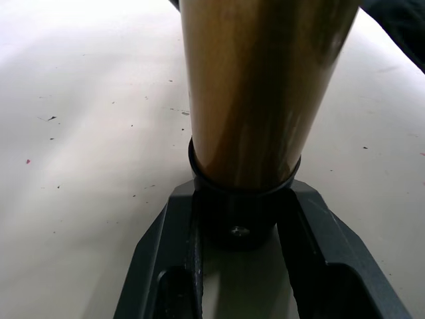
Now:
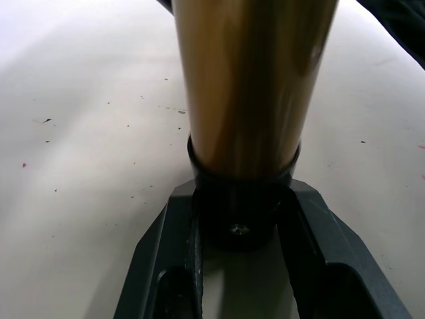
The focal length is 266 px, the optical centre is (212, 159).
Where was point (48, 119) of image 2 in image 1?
[53, 117]
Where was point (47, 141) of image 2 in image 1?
[51, 139]
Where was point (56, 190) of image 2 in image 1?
[58, 187]
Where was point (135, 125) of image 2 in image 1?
[139, 125]
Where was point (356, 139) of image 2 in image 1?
[359, 145]
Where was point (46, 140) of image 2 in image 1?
[50, 137]
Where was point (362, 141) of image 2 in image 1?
[365, 147]
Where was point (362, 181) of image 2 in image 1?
[363, 187]
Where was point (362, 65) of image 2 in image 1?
[366, 72]
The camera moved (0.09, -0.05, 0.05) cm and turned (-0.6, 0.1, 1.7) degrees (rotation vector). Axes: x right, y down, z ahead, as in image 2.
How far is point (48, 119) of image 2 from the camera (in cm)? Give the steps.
In image 1: (53, 117)
Lens distortion: small
Without the rotation = (53, 117) rotated by (0.6, -0.1, -1.7) degrees = (51, 119)
Shift in x = 51 - 48 = 3 px, too small to triangulate
Depth ~ 14.3 cm
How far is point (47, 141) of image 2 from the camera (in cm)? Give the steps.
In image 1: (51, 139)
Lens distortion: small
Without the rotation = (51, 139) rotated by (0.6, -0.1, -1.7) degrees = (50, 141)
Shift in x = 50 - 47 = 3 px, too small to triangulate
Depth ~ 13.1 cm
